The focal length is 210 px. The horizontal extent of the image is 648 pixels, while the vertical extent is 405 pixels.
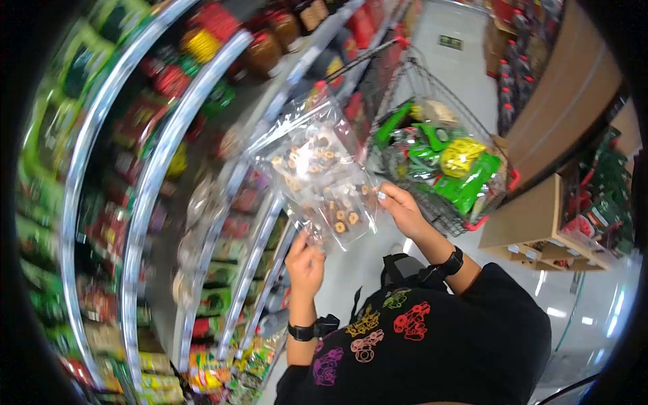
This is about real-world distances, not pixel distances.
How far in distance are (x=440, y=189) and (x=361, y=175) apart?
1.412ft

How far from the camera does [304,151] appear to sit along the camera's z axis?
0.30 metres

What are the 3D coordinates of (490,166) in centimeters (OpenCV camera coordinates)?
(54.8, -12.2, 55.8)

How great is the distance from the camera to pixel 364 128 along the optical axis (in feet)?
4.13

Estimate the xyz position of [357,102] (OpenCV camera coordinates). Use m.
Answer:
(0.148, -0.575, 1.095)

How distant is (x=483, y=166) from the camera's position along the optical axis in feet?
1.82

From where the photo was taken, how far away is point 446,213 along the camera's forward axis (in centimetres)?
73.9

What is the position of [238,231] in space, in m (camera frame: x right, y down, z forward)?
(-0.334, 0.105, 0.691)

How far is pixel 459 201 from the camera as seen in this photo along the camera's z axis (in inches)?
22.54

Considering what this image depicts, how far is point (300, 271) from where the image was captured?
1.057ft

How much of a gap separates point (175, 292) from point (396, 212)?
0.65 meters

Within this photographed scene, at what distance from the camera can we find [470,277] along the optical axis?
32.3 centimetres

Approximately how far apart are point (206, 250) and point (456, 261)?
0.65 m

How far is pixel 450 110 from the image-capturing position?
0.72 meters

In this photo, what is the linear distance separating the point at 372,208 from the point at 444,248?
0.15 metres

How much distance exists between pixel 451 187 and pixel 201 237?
0.78 metres

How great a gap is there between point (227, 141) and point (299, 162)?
13.26 inches

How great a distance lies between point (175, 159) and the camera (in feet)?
2.03
